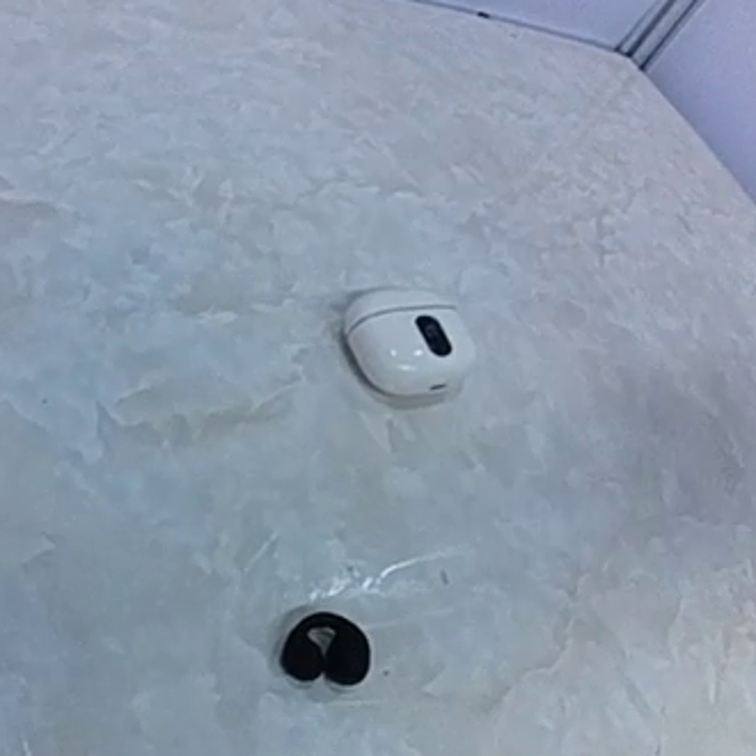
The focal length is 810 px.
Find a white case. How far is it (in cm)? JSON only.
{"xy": [404, 342], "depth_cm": 30.2}
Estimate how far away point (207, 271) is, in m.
0.311
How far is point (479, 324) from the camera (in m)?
0.363
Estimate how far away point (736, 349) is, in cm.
46.6
